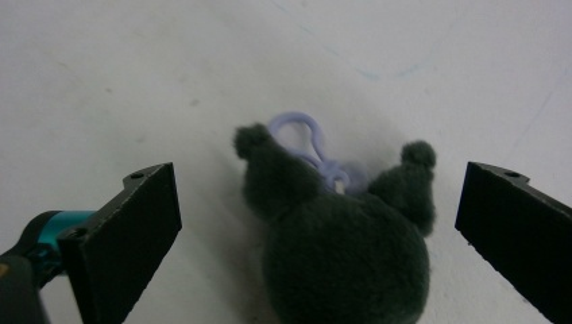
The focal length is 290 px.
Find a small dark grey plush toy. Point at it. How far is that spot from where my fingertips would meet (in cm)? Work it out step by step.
Where the fingertips would meet: pixel (308, 178), depth ≈ 11.2 cm
Small dark grey plush toy: pixel (346, 259), depth ≈ 9.4 cm
Forward = object depth - fingertip depth = 9.4 - 11.2 = -1.8 cm
Right of the fingertips ≈ 1.1 cm
Down from the fingertips ≈ 2.5 cm
Total distance = sqrt(forward^2 + right^2 + down^2) = sqrt((-1.8)^2 + 1.1^2 + 2.5^2) = 3.3 cm
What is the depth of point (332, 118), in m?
0.160
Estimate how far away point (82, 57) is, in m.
0.153
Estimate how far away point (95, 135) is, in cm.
14.5
